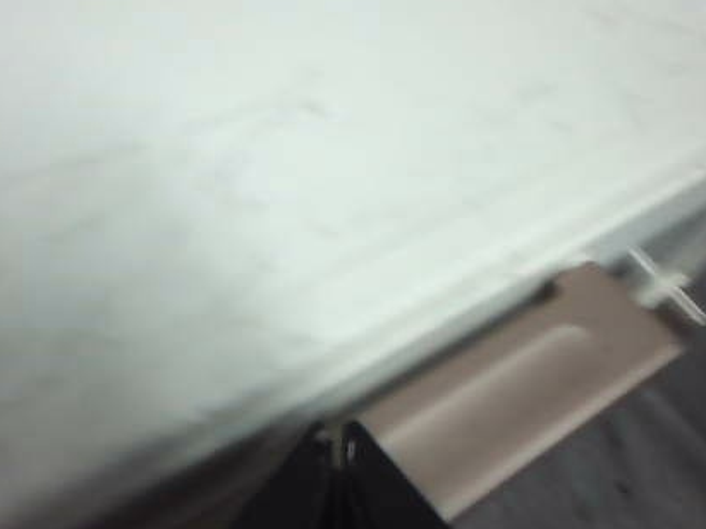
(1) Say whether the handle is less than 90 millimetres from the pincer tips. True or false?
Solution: True
